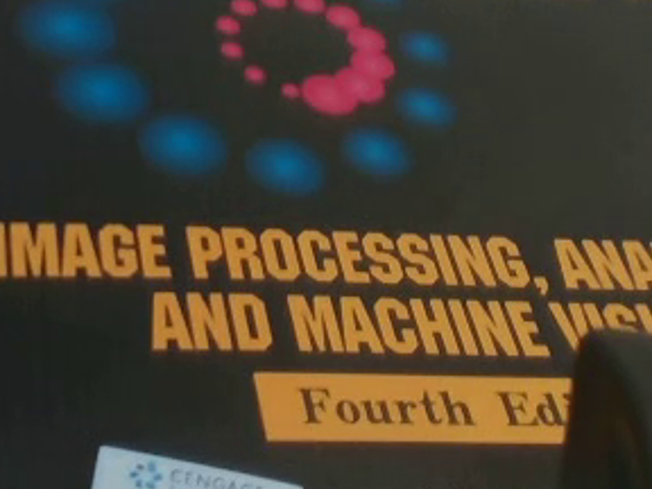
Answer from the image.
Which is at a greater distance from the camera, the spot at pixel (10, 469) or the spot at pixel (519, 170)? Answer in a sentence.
Given the spot at pixel (10, 469) and the spot at pixel (519, 170), the farther one from the lens is the spot at pixel (519, 170).
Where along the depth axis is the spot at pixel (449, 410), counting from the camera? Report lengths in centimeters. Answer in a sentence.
Seen from the camera, the spot at pixel (449, 410) lies at a depth of 22.4 centimetres.
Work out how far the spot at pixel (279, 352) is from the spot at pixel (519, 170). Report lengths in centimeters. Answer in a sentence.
The segment joining the spot at pixel (279, 352) and the spot at pixel (519, 170) has a length of 7.2 centimetres.
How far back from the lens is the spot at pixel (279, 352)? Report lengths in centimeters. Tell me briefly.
The depth of the spot at pixel (279, 352) is 22.2 centimetres.
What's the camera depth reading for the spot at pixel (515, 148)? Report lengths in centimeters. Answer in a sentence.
In this image, the depth of the spot at pixel (515, 148) is roughly 27.3 centimetres.
